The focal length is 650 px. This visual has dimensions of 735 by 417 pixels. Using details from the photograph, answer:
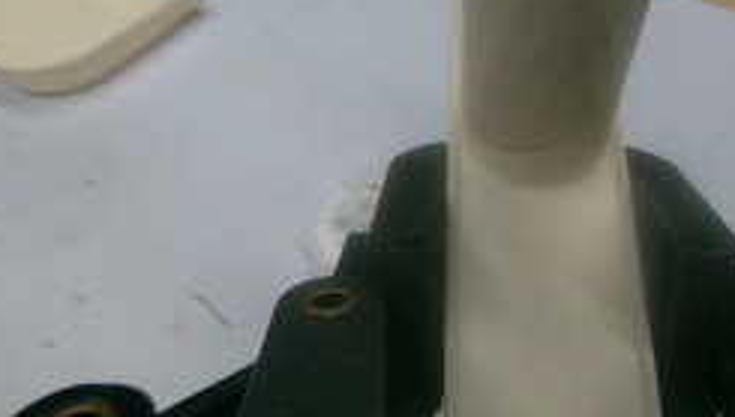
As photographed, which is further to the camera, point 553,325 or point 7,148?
point 7,148

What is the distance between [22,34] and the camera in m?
0.402

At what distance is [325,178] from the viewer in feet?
0.963

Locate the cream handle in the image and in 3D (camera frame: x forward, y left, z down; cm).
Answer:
[556, 316], at (8.0, -2.4, 1.4)

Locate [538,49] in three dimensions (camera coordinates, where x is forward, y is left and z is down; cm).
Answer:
(7.8, -2.1, -2.0)

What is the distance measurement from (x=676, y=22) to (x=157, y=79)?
277 mm

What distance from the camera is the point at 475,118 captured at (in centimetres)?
9.4

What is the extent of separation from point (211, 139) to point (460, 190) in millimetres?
245

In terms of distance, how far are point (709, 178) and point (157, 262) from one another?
231 mm

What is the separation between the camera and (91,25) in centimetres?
39.8

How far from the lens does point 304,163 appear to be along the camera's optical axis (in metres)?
0.301

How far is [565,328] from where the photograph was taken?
3.12 inches

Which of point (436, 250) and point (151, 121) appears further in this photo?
point (151, 121)

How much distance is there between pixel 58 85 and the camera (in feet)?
1.156

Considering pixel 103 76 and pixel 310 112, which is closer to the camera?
pixel 310 112

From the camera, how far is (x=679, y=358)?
7.5 centimetres

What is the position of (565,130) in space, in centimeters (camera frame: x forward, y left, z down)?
(9.0, -2.8, -1.1)

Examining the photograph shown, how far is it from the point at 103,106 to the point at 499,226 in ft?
0.996
